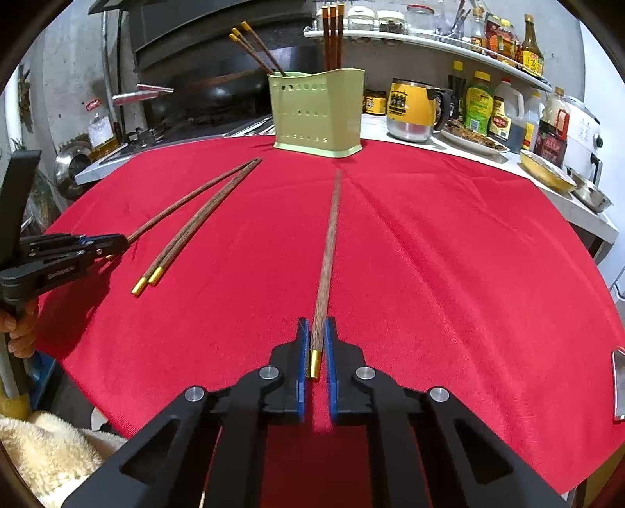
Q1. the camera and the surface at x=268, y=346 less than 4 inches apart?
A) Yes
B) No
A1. B)

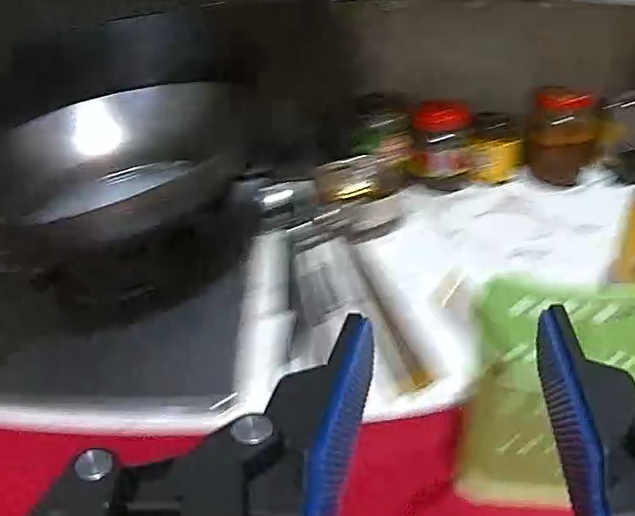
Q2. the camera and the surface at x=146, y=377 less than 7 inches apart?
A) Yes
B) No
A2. B)

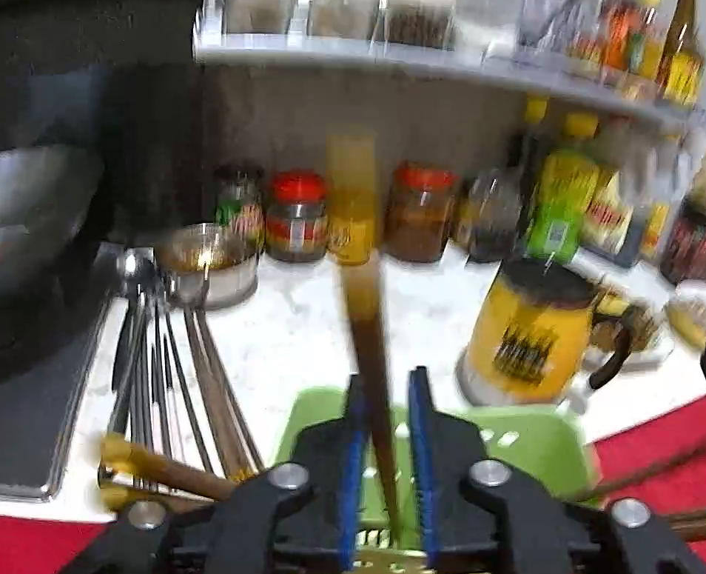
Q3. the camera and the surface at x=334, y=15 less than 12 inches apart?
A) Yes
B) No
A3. B)

